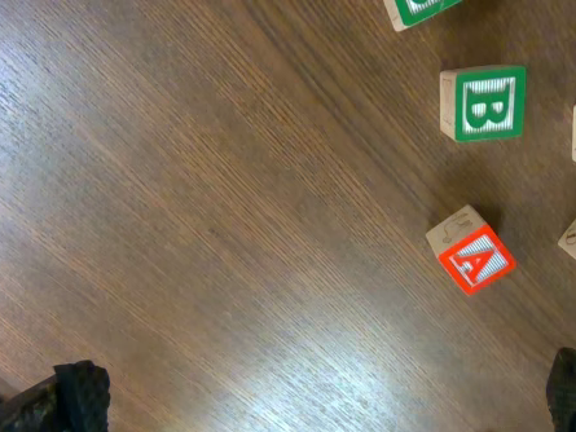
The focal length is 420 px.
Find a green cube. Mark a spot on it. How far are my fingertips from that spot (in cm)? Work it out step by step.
Where the fingertips would meet: pixel (311, 382), depth ≈ 9.5 cm
Green cube: pixel (483, 91), depth ≈ 18.3 cm
Ahead = object depth − fingertip depth = 18.3 − 9.5 = 8.8 cm
Right of the fingertips ≈ 7.5 cm
Down from the fingertips ≈ -9.6 cm
Total distance = √(ahead² + right² + down²) = √(8.8² + 7.5² + (-9.6)²) = 15.0 cm
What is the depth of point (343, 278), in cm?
25.6
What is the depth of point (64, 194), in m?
0.245
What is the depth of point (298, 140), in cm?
22.6
